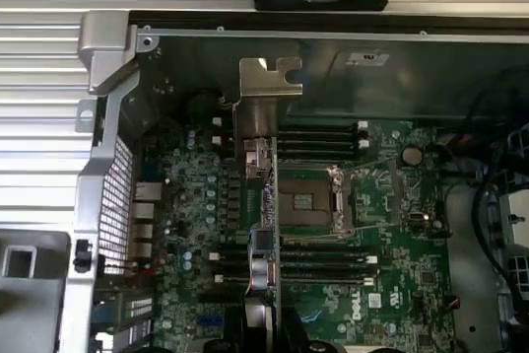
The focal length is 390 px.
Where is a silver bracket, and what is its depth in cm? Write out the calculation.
Pixel: (107, 41)
Edge pixels: (107, 11), (107, 93)
Size in the image = 93 − 11 = 82 px
Physical size ≈ 5.6 cm
Depth = focal length × physical size / size in the image = 390 × 5.6 / 82 = 26.6 cm
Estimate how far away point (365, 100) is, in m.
0.364
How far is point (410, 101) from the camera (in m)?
0.362
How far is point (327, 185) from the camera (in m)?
0.386
